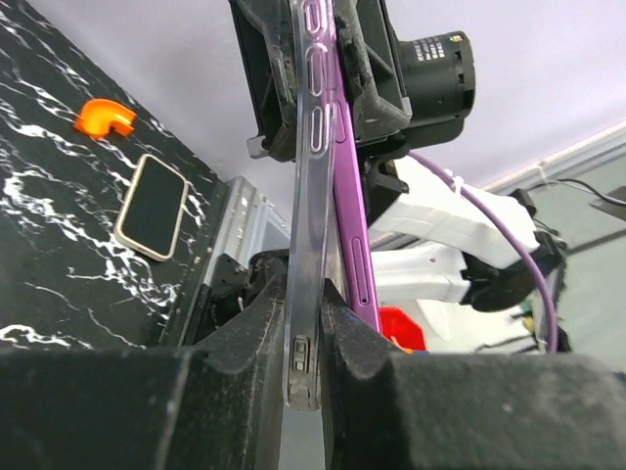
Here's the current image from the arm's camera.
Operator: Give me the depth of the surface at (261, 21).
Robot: About 14.9 cm.
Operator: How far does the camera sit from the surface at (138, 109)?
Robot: I'd say 57.0 cm.
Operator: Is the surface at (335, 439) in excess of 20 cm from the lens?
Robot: no
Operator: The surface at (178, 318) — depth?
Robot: Depth: 47.1 cm.
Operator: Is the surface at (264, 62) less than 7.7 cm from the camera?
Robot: no
